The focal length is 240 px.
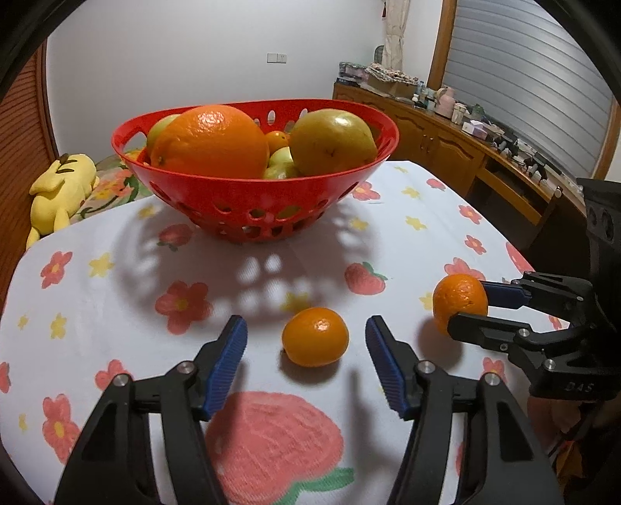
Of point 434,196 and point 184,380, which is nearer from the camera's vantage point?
point 184,380

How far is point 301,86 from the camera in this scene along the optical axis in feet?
5.68

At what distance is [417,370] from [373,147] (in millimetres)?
138

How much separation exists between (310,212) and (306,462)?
0.16 meters

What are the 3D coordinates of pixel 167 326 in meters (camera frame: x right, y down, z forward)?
(-0.097, 0.047, 0.139)

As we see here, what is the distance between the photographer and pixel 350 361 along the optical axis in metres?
0.14

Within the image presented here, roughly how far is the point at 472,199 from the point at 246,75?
1.89 meters

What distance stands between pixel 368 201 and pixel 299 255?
126 millimetres

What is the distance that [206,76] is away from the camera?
131.5 centimetres

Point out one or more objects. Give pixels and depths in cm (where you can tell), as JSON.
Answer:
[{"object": "small smooth mandarin", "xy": [315, 337], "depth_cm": 12.1}, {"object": "wooden sideboard", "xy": [446, 136], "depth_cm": 111.4}, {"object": "yellow plush toy", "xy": [62, 190]}, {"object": "yellow-green pear-like fruit", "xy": [334, 142], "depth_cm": 13.9}, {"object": "red perforated basket", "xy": [233, 202], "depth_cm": 12.1}]

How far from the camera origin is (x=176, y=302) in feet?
0.50

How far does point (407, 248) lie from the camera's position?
0.738 feet

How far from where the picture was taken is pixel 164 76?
1.14 meters

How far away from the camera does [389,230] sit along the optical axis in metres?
0.24

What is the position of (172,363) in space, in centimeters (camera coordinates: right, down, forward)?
(-8.6, 6.6, 12.3)

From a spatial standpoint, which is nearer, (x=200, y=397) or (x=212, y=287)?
(x=200, y=397)

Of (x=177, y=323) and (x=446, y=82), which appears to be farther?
(x=446, y=82)

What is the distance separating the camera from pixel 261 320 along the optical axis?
6.11 inches
